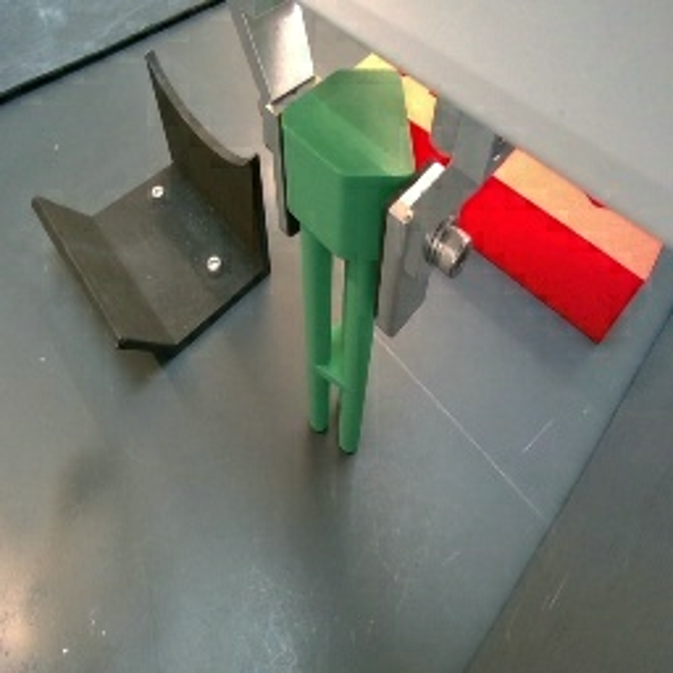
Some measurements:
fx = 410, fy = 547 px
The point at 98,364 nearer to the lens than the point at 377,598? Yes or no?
No
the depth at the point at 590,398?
0.254 metres.
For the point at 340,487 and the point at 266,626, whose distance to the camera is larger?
I think the point at 340,487.
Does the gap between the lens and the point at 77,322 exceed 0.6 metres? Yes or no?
No
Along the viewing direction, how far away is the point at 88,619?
I'd estimate 0.197 metres.
